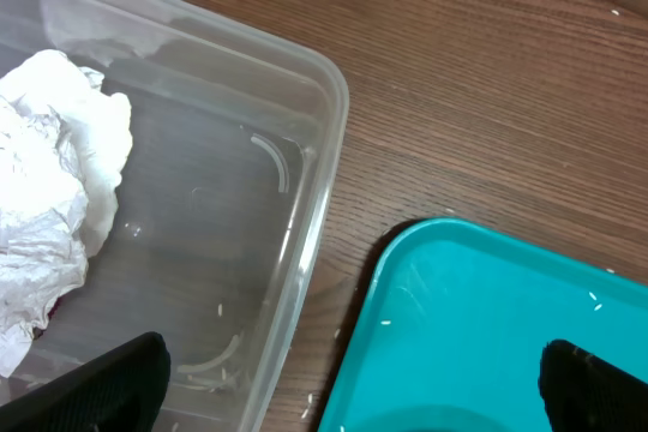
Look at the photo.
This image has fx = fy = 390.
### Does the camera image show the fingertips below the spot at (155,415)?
No.

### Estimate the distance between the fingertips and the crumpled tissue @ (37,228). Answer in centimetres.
17.1 cm.

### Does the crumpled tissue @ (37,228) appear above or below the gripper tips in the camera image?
Above.

